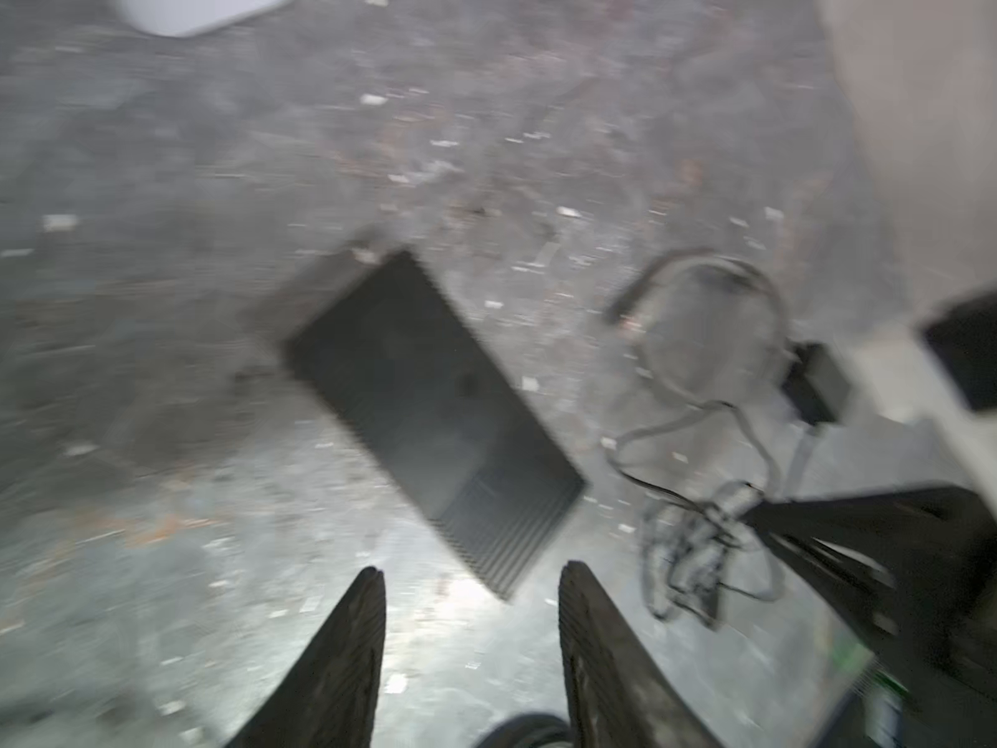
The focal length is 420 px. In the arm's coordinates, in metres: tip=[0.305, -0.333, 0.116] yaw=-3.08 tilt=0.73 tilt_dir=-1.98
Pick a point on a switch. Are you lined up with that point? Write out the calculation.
Switch: pixel (432, 415)
Going straight down, the gripper lands at: (379, 514)
Gap right in the image ~ 0.017 m
Gap up in the image ~ 0.041 m
Image right, in the arm's axes = (cos(yaw), sin(yaw)) = (cos(-3.08), sin(-3.08)) = (-0.998, -0.062)
Image up, in the arm's axes = (-sin(yaw), cos(yaw)) = (0.062, -0.998)
Move = gap right * image right + gap up * image up = 0.017 * (-0.998, -0.062) + 0.041 * (0.062, -0.998) = (-0.014, -0.042) m
Target = tip + move = (0.305, -0.333) + (-0.014, -0.042) = (0.291, -0.375) m
Length of the move = sqrt((-0.014)**2 + (-0.042)**2) = 0.044 m
Lined up (within 0.02 m)? 0.044 >= 0.02, so no
